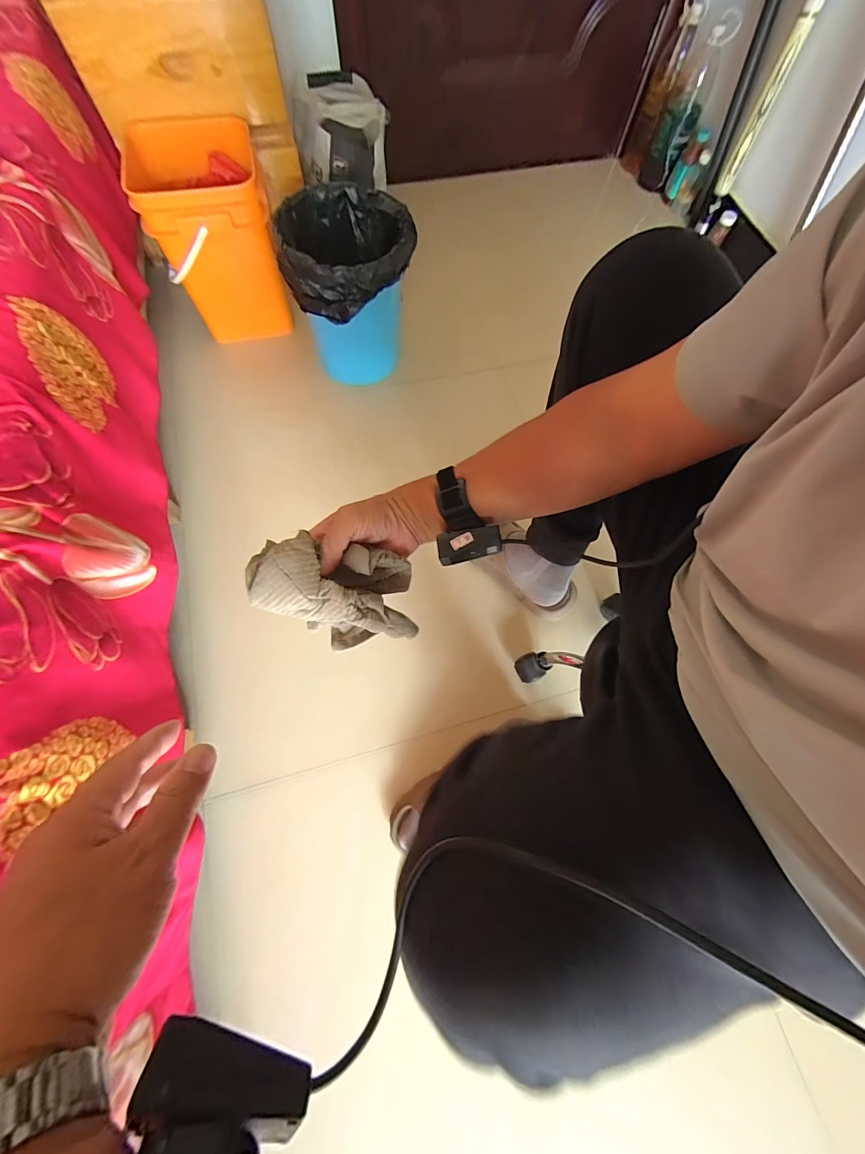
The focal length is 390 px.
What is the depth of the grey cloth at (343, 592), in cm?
43.1
